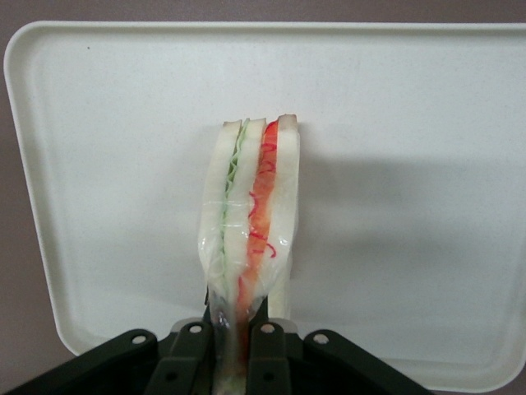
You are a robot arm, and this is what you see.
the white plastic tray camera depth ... 23.5 cm
